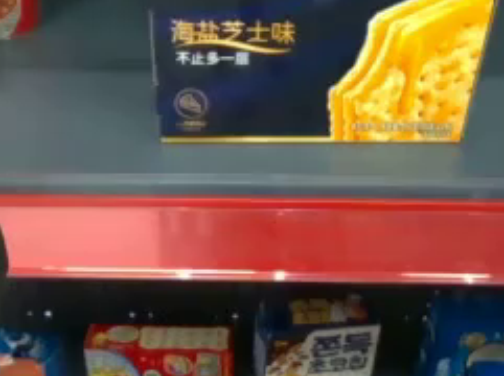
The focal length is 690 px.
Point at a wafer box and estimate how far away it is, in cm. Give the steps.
Pixel: (323, 11)
Edge pixels: (150, 25), (489, 28)
Size in pixels = √((489 - 150)² + (28 - 25)²) = 339 px
Real size ≈ 16.0 cm
Distance from the camera = focal length × real size / size in pixels = 690 × 16.0 / 339 = 32.6 cm
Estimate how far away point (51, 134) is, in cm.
37.1
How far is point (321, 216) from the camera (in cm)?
33.4
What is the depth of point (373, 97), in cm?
34.9
